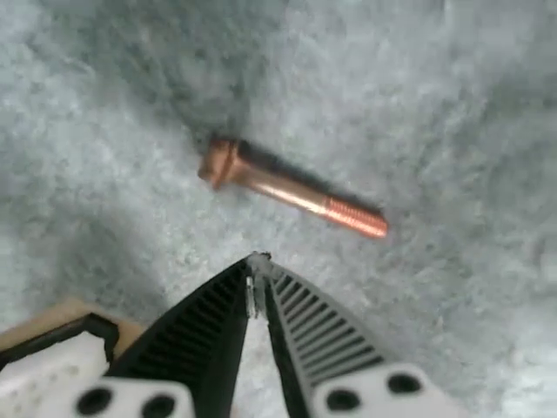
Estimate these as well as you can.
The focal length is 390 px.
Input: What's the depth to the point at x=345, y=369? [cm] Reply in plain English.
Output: The depth is 8.3 centimetres.
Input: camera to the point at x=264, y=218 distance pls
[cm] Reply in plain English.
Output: That's 15.0 centimetres.
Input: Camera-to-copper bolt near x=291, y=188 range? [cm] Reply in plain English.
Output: 13.8 centimetres, roughly.
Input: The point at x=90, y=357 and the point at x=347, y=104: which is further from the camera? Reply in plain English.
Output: Farther: the point at x=90, y=357
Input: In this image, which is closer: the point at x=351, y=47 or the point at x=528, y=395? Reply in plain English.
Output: Looks like the point at x=351, y=47.
